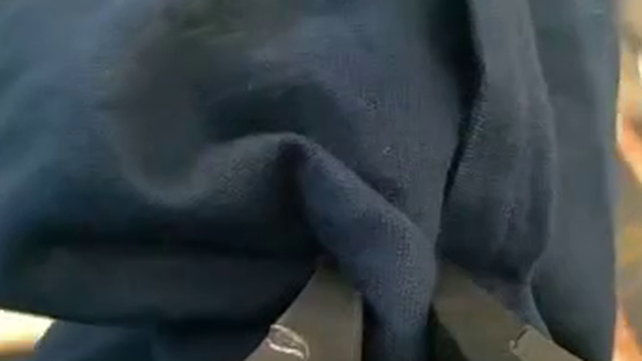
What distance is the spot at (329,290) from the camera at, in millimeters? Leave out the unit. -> 86
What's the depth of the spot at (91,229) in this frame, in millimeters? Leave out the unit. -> 96
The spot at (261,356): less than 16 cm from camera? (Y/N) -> Y
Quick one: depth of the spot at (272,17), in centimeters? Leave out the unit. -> 10.3
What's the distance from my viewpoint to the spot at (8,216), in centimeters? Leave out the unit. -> 9.7
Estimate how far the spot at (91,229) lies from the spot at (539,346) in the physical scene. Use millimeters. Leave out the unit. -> 67
